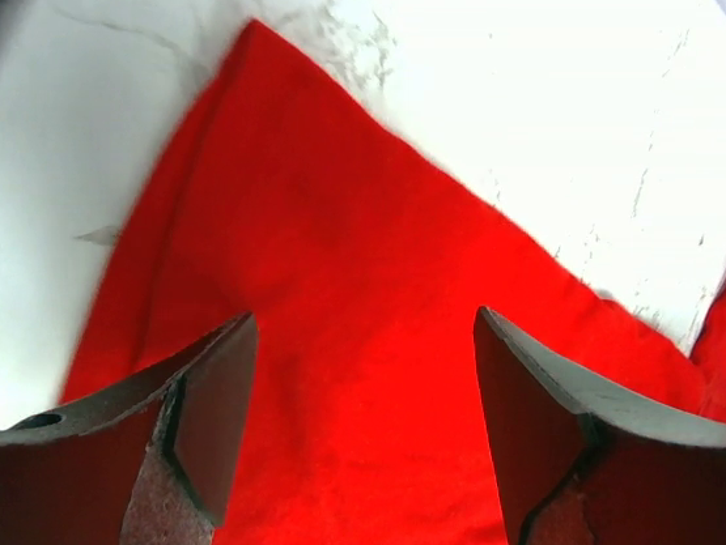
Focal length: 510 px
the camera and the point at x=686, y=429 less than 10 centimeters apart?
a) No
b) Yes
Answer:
b
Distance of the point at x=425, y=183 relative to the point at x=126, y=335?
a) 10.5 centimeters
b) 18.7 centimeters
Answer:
a
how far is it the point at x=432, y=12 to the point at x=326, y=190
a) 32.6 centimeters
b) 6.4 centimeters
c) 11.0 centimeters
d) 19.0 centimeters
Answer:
b
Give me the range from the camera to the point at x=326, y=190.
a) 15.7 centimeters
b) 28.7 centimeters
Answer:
a
